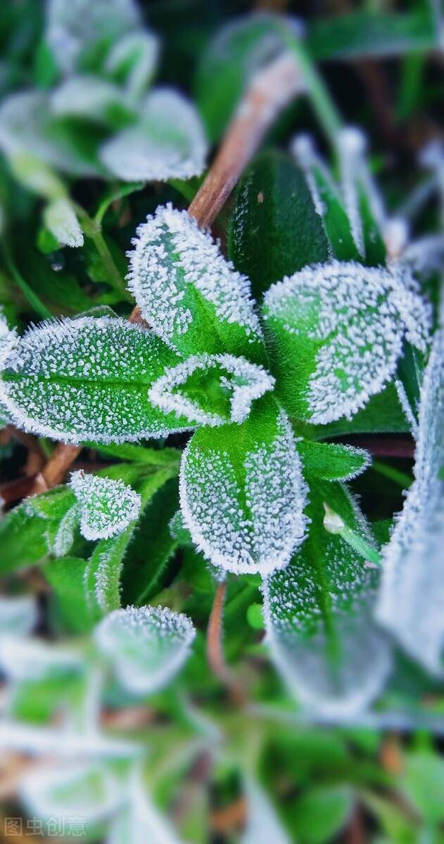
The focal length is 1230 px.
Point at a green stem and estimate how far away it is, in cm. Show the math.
Pixel: (314, 86)
Edges: (283, 24), (335, 143)
Size in the image = √((335 - 283)² + (143 - 24)²) = 130 px
Real size ≈ 1.2 cm
Depth = focal length × real size / size in the image = 1230 × 1.2 / 130 = 11.4 cm
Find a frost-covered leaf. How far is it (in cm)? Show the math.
Pixel: (328, 616)
Edges: (321, 482), (331, 716)
Size in the image = √((331 - 321)² + (716 - 482)²) = 234 px
Real size ≈ 2.4 cm
Depth = focal length × real size / size in the image = 1230 × 2.4 / 234 = 12.6 cm
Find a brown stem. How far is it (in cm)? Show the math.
Pixel: (244, 138)
Edges: (135, 320), (292, 56)
Size in the image = √((292 - 135)² + (320 - 56)²) = 307 px
Real size ≈ 2.9 cm
Depth = focal length × real size / size in the image = 1230 × 2.9 / 307 = 11.6 cm
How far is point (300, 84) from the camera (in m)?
0.112
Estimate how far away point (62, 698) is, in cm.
11.1
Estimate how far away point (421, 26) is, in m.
0.113
